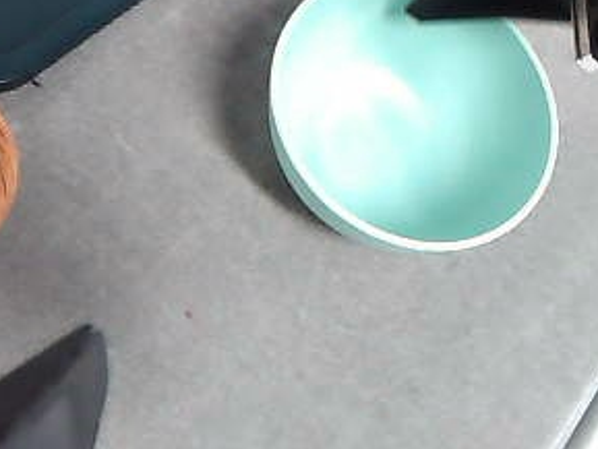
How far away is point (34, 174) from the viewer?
0.368 m

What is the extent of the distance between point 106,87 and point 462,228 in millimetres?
155

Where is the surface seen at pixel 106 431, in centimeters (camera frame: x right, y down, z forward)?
(-6.7, 7.2, 35.0)

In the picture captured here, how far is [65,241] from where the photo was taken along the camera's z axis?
36.4 centimetres

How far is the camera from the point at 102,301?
1.186 ft

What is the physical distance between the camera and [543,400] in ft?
1.301

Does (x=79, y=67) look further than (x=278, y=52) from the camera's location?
Yes

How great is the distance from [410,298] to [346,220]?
65 mm

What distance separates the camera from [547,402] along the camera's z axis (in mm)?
397

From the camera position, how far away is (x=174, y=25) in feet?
1.315

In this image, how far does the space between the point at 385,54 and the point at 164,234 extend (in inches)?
4.83

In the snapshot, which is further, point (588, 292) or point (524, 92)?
point (588, 292)

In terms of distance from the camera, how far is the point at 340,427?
1.218ft

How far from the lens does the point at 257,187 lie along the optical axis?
1.280ft

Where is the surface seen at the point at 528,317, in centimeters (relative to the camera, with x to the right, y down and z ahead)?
(9.9, 4.0, 40.6)

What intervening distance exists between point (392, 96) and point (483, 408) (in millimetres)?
138

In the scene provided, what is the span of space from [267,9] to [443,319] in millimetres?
157

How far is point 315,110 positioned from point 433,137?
0.176 ft

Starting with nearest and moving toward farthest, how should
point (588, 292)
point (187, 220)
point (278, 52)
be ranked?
point (278, 52) < point (187, 220) < point (588, 292)

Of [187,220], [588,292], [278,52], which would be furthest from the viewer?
[588,292]

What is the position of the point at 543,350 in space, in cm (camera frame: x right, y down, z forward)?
(10.4, 5.4, 40.3)

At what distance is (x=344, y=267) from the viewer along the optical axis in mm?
390

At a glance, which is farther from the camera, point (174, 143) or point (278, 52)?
point (174, 143)
